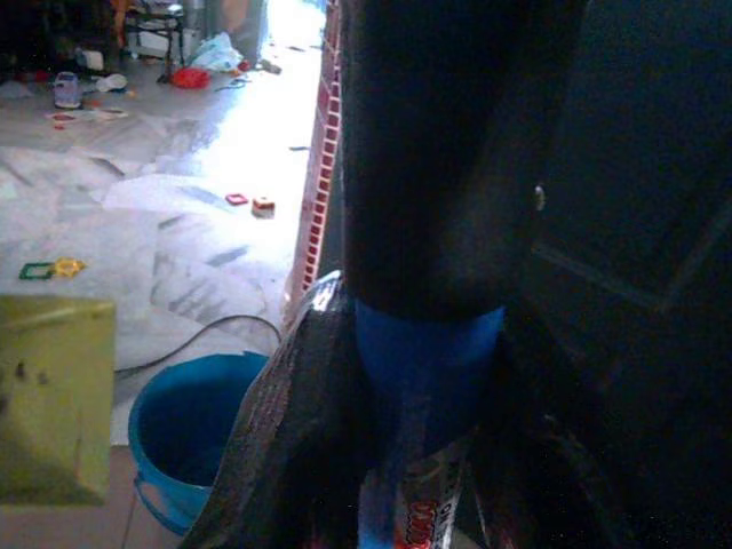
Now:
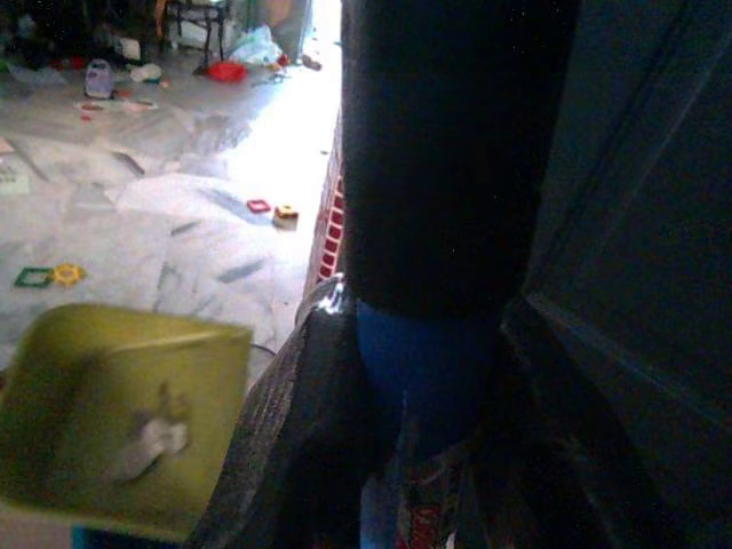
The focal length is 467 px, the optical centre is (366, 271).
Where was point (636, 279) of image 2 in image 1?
[548, 192]
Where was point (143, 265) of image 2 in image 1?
[137, 256]
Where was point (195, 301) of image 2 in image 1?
[189, 283]
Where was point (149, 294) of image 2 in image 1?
[146, 280]
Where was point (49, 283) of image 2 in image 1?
[52, 275]
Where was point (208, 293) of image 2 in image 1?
[201, 276]
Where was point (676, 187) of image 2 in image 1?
[565, 121]
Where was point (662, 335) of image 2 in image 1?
[569, 230]
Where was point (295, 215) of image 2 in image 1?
[272, 205]
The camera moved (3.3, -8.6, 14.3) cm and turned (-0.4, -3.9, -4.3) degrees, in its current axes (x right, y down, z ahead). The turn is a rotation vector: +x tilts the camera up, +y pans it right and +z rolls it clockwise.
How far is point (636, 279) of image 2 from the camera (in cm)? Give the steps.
Match in image 1: (548, 192)
Lens distortion: small
Corrected for the turn = (548, 192) rotated by (0.4, 3.9, 4.3) degrees = (592, 202)
Disparity in y = 202 - 279 = -77 px
Pixels from centre = 202 - 271 = -69 px
Depth = (focal length · move down - pixels from centre · move ahead) / disparity = (467 · (-8.6) - (-69) · 14.3) / (-77) = (-4016.2 - (-986.7)) / (-77) = -3029.5 / (-77) = 39.3 cm
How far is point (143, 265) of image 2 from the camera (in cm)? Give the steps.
Match in image 1: (137, 256)
Lens distortion: small
Corrected for the turn = (137, 256) rotated by (0.4, 3.9, 4.3) degrees = (177, 238)
Disparity in x = 177 - 143 = 34 px
Pixels from centre = 177 - 366 = -189 px
Depth = (focal length · move right - pixels from centre · move ahead) / disparity = (467 · 3.3 - (-189) · 14.3) / 34 = (1541.1 - (-2702.7)) / 34 = 4243.8 / 34 = 124.8 cm
